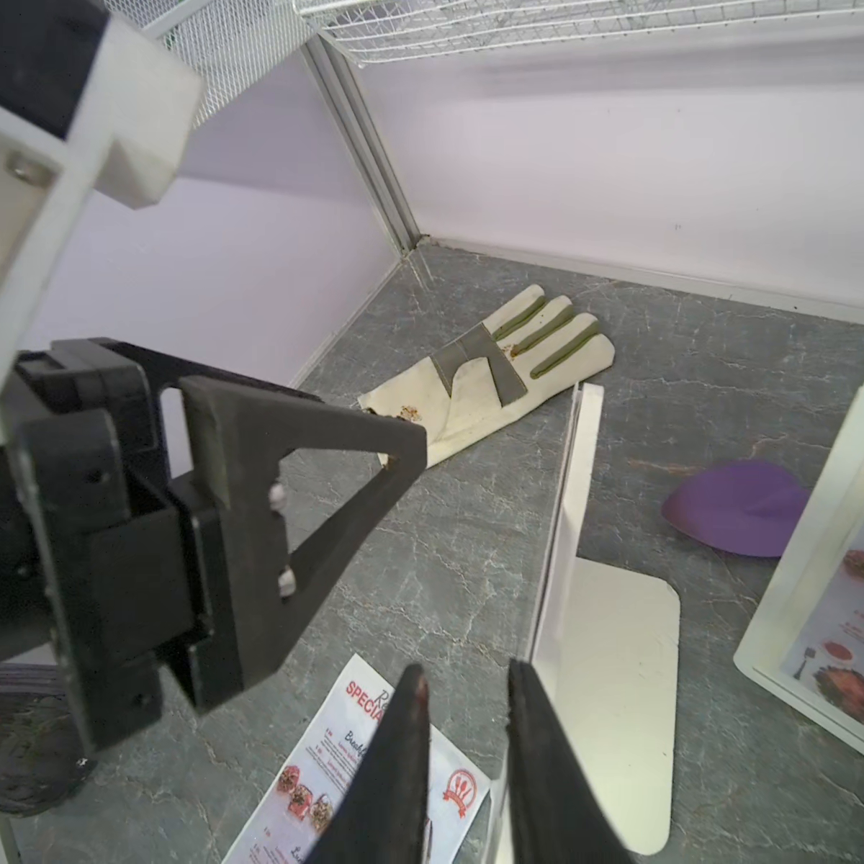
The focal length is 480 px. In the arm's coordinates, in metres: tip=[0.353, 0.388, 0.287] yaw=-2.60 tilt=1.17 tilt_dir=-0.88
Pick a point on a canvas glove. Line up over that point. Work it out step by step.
Canvas glove: pixel (533, 349)
Going straight down, the gripper lands at: (609, 796)
Gap right in the picture ≈ -0.012 m
Gap up in the picture ≈ 0.350 m
Picture right, in the arm's axes = (cos(yaw), sin(yaw)) = (cos(-2.60), sin(-2.60)) = (-0.857, -0.516)
Picture up, in the arm's axes = (-sin(yaw), cos(yaw)) = (0.516, -0.857)
Move = gap right × picture right + gap up × picture up = -0.012 × (-0.857, -0.516) + 0.350 × (0.516, -0.857) = (0.191, -0.294) m
Goal = tip + move = (0.353, 0.388) + (0.191, -0.294) = (0.544, 0.094) m
Length of the move = √(0.191² + (-0.294)²) = 0.351 m
Lined up before the move (within 0.02 m)? 0.351 ≥ 0.02, so no
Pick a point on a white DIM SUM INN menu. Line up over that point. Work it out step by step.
White DIM SUM INN menu: pixel (289, 820)
Going straight down, the gripper lands at: (609, 796)
Gap right in the picture ≈ -0.222 m
Gap up in the picture ≈ -0.011 m
Picture right, in the arm's axes = (cos(yaw), sin(yaw)) = (cos(-2.60), sin(-2.60)) = (-0.857, -0.516)
Picture up, in the arm's axes = (-sin(yaw), cos(yaw)) = (0.516, -0.857)
Move = gap right × picture right + gap up × picture up = -0.222 × (-0.857, -0.516) + (-0.011) × (0.516, -0.857) = (0.185, 0.124) m
Goal = tip + move = (0.353, 0.388) + (0.185, 0.124) = (0.538, 0.512) m
Length of the move = √(0.185² + 0.124²) = 0.223 m
Lined up before the move (within 0.02 m)? 0.223 ≥ 0.02, so no
